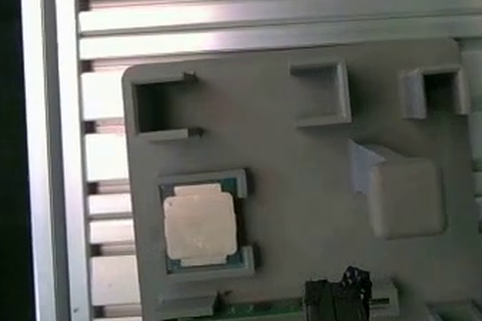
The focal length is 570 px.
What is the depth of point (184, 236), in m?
0.34
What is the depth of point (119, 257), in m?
0.36
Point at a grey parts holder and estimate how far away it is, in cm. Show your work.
Pixel: (305, 226)
Edges: (134, 213), (472, 185)
Apparent size = √((472 − 134)² + (213 − 185)²) = 339 px
Real size ≈ 21.7 cm
Distance from the camera = focal length × real size ÷ apparent size = 570 × 21.7 ÷ 339 = 36.5 cm
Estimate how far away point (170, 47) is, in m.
0.37
